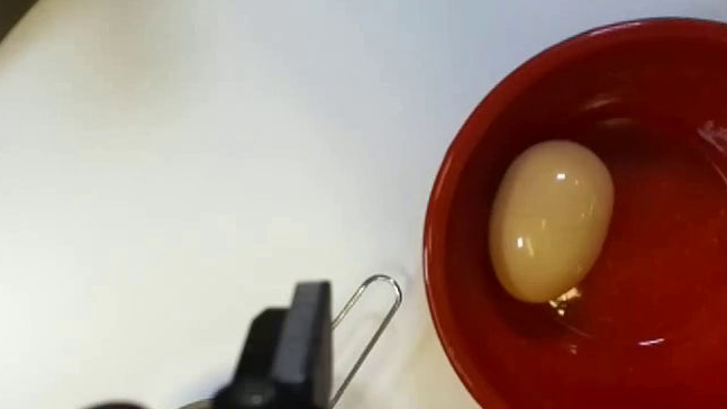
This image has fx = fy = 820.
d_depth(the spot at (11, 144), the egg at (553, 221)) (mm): 63
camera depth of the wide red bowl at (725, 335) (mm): 328
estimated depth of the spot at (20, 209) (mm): 384
